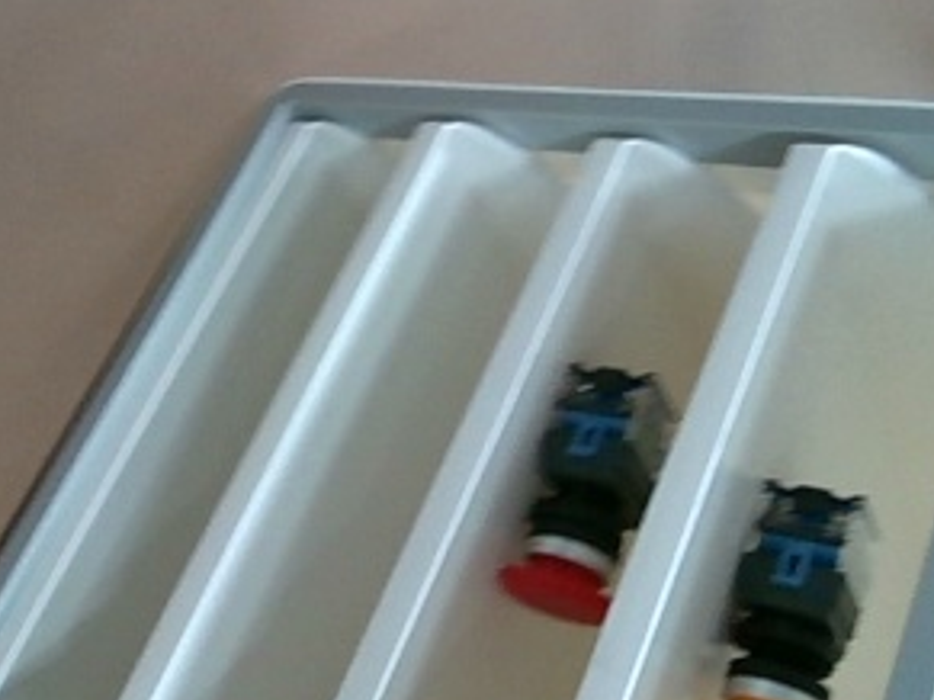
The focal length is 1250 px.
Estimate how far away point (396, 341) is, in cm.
42.8
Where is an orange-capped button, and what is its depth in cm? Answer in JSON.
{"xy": [787, 624], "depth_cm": 32.0}
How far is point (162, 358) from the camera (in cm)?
43.9
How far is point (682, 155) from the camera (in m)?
0.400
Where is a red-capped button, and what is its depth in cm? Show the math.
Pixel: (585, 496)
Edge pixels: (551, 614), (625, 375)
Apparent span = √((625 - 551)² + (614 - 375)²) = 250 px
Real span ≈ 7.8 cm
Distance from the camera = focal length × real span / apparent span = 1250 × 7.8 / 250 = 39.0 cm
